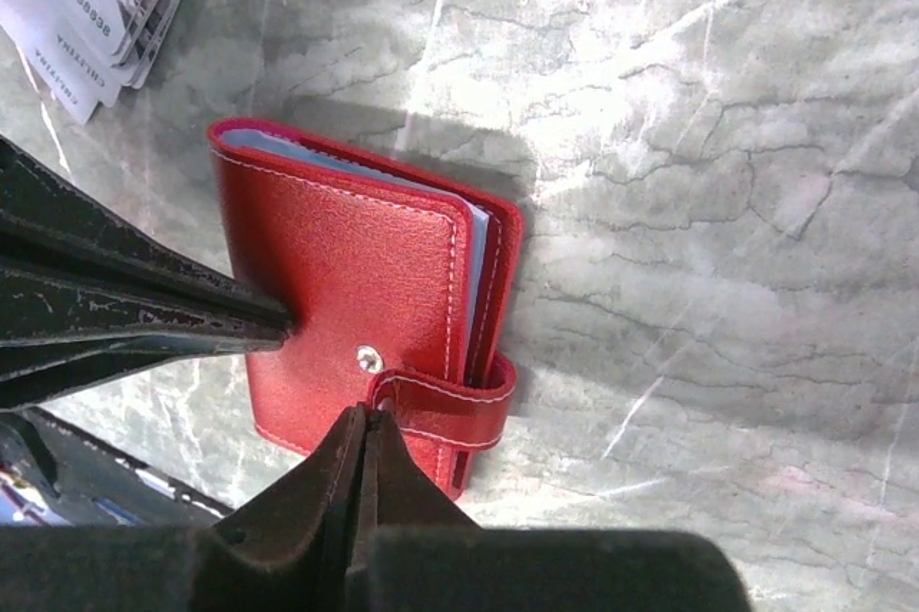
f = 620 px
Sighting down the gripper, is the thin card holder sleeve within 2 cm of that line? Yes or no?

no

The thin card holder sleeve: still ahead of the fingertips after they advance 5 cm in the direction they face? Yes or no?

no

